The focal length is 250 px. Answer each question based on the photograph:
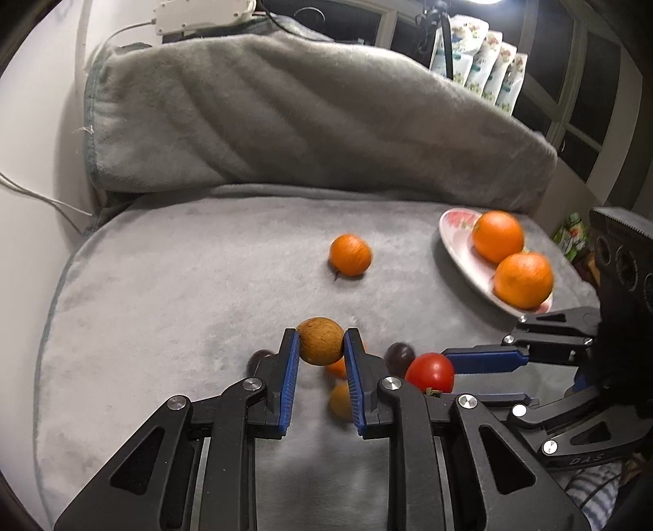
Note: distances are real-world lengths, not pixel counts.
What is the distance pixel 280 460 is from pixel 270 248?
6.90 inches

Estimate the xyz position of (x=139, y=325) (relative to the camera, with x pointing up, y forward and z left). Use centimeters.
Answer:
(-4.1, 14.9, 13.7)

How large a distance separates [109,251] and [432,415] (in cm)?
28.5

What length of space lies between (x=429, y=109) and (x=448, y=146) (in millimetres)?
68

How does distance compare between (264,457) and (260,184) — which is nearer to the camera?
(264,457)

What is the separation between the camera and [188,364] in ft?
0.460

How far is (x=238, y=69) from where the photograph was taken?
17.7cm

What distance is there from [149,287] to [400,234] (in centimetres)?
26.4

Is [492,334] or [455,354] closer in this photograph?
[455,354]

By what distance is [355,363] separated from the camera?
0.093 metres

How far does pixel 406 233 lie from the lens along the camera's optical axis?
284mm

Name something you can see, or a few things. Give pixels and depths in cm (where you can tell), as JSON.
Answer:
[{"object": "brown fruit", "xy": [320, 341], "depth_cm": 11.9}, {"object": "small orange fruit", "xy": [337, 367]}, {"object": "mandarin", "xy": [351, 255], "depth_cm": 20.4}, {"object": "dark plum", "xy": [258, 357]}, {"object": "grey cushion", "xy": [163, 286], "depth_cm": 17.7}]

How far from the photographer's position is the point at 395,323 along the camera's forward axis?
7.60 inches

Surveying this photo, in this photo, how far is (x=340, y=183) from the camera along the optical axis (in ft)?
1.019

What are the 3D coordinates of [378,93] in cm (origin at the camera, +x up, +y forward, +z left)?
(19.2, 21.6, -6.2)

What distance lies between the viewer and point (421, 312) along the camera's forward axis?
0.672 feet

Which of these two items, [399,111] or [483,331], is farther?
[399,111]

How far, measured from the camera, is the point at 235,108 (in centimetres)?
20.5
